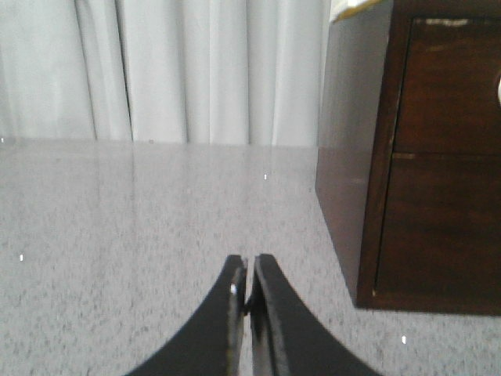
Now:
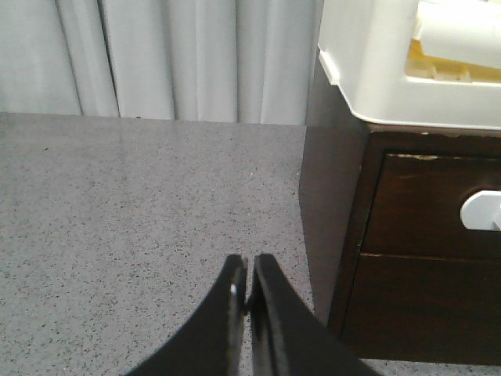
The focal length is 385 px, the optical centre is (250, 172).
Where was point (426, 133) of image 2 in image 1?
out of view
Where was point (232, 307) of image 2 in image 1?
on the gripper
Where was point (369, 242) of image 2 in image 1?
[402, 139]
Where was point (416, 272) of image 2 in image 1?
[457, 177]
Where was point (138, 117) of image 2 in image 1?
[151, 141]
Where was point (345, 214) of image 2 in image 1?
[372, 111]
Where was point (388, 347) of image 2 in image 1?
[433, 292]
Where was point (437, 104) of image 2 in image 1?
out of view
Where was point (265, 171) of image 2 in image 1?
[279, 175]
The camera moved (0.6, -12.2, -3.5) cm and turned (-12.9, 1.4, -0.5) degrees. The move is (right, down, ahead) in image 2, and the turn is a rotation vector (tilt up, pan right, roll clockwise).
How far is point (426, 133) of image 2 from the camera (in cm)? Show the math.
In image 1: out of view, so can't triangulate
Depth ≈ 22.8 cm
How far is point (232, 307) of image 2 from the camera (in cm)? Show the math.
In image 1: it moves with the camera, so can't triangulate
Depth ≈ 8.3 cm
